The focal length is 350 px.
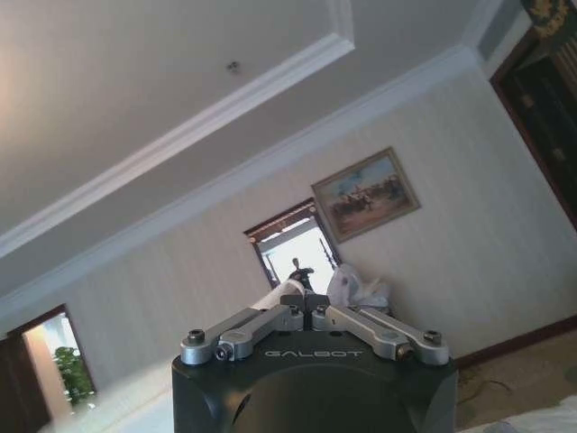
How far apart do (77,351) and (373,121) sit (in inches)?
157.84

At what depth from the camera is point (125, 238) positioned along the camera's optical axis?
382.0cm

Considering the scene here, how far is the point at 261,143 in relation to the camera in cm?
313.8

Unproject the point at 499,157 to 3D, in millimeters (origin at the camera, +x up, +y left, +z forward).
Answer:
(517, -1785, 2923)

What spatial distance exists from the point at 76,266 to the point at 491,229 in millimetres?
4238

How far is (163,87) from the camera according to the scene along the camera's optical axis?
6.780 ft

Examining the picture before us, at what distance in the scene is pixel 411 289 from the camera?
3083 millimetres

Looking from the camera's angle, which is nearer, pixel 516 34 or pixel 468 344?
pixel 516 34

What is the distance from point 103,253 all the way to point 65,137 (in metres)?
2.10

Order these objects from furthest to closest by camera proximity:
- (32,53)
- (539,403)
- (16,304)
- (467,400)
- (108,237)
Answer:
(16,304)
(108,237)
(467,400)
(539,403)
(32,53)

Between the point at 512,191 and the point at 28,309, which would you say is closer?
the point at 512,191

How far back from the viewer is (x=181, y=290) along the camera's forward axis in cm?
364.3

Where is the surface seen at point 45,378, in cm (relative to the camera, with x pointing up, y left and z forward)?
(-194.3, 292.6, 430.1)

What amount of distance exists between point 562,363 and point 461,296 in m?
0.77

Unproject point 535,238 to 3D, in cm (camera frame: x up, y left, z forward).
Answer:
(-15.4, -203.1, 284.7)

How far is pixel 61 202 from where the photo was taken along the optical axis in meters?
2.80

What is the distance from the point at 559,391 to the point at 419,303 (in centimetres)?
107.2

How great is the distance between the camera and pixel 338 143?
3.26m

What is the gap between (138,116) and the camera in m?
2.22

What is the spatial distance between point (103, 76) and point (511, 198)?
3.05m

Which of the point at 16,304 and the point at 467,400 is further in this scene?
the point at 16,304

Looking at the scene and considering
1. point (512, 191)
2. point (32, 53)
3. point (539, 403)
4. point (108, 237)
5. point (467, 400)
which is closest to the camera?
point (32, 53)

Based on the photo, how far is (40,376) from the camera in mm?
4231
